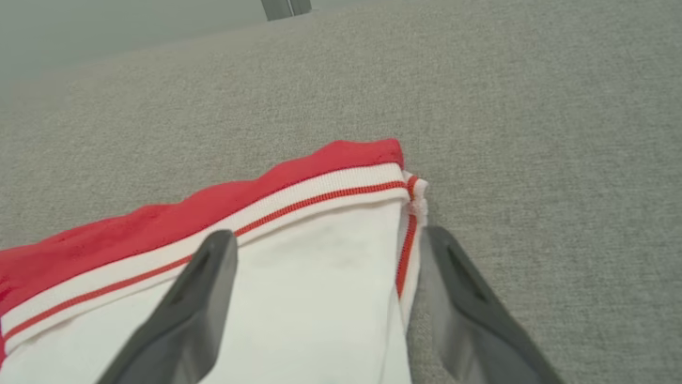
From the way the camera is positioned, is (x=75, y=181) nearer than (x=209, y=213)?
No

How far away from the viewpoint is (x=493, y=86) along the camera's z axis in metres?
0.25

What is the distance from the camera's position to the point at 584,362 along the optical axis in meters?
0.14

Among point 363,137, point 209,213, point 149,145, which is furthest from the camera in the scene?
point 149,145

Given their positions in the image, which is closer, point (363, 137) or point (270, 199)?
point (270, 199)

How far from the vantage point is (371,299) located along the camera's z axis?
15.5cm

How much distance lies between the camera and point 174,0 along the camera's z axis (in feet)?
2.38

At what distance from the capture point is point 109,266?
185 millimetres

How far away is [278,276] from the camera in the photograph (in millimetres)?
170

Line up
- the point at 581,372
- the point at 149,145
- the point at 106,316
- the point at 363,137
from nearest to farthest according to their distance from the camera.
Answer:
1. the point at 581,372
2. the point at 106,316
3. the point at 363,137
4. the point at 149,145

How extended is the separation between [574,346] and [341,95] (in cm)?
17.7

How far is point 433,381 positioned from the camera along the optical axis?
14.7 centimetres

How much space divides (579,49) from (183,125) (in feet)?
0.75

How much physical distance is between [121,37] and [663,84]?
79.1 centimetres

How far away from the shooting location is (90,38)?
0.78 metres

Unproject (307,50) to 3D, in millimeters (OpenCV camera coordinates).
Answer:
(-24, -100, 328)

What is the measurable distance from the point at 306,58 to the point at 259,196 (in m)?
0.16

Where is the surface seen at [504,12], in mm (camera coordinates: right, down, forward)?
(105, -115, 307)

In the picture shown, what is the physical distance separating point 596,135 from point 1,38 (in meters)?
0.96

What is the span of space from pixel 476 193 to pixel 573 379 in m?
0.08

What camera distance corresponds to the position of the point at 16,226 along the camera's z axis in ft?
0.83

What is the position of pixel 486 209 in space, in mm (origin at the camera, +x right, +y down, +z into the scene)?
(58, 7, 189)
